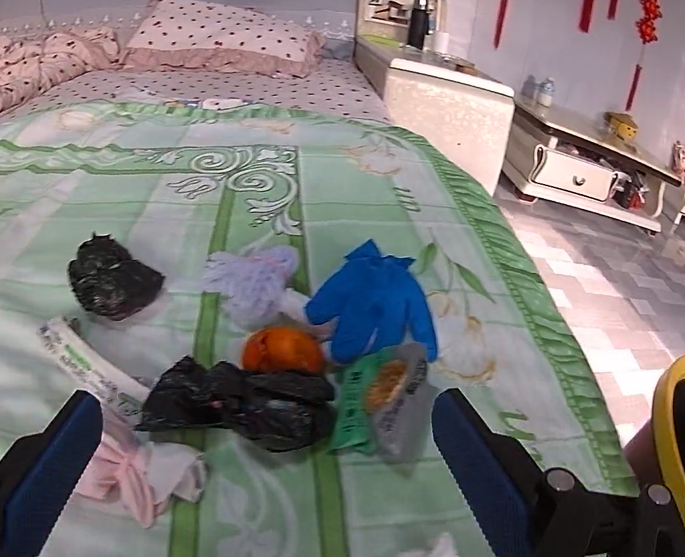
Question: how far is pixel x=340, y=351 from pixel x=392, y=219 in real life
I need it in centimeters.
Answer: 24.1 cm

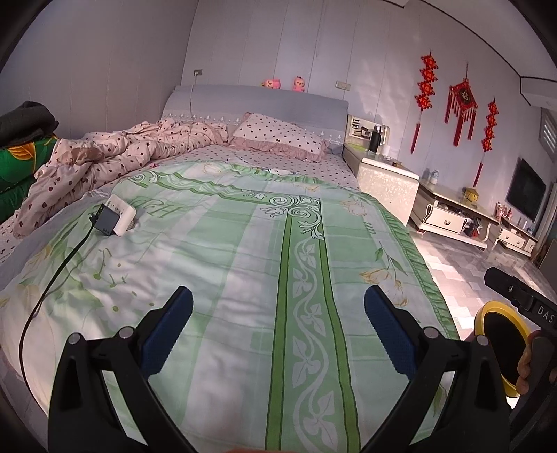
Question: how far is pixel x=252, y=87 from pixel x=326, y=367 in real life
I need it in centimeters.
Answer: 241.5 cm

